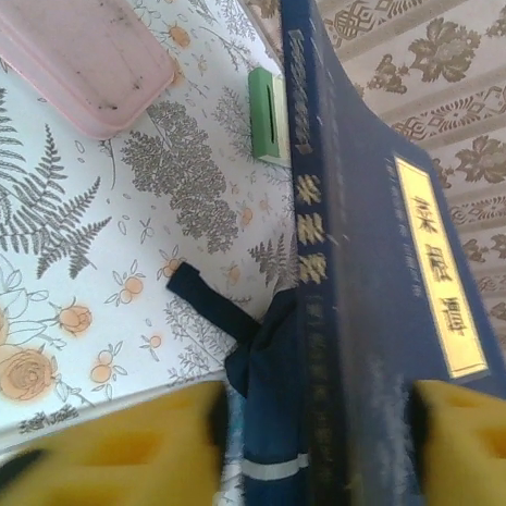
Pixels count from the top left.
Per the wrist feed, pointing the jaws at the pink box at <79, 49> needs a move up.
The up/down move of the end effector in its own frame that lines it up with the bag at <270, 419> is 18 cm down.
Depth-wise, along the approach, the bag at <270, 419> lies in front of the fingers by 16 cm.
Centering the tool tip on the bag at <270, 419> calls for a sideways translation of 3 cm to the left.
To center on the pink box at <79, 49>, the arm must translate left.
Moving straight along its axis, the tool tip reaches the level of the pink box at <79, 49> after 22 cm.
